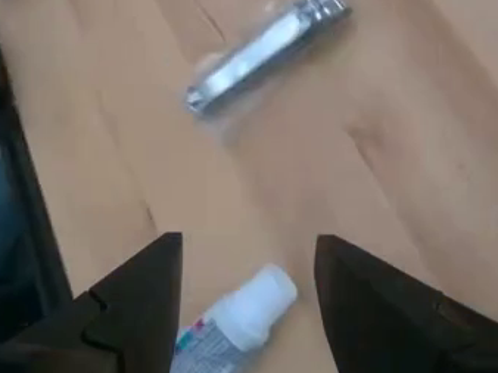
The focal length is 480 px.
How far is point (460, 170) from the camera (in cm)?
16.5
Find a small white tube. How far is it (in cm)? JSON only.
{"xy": [221, 342], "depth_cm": 17.6}
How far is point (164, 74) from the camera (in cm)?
22.9
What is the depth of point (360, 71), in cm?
18.6
